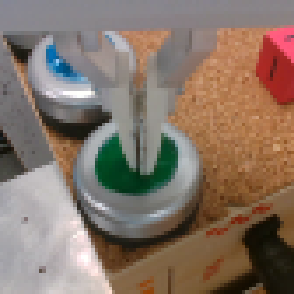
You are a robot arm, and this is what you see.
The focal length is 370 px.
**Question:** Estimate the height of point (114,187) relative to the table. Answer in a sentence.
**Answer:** It's 37 mm up.

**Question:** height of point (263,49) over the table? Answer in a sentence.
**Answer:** It's 24 mm up.

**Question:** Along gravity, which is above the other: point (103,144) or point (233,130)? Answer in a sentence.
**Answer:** Point (103,144) is higher.

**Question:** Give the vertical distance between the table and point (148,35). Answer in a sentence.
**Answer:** Its height is 0 mm.

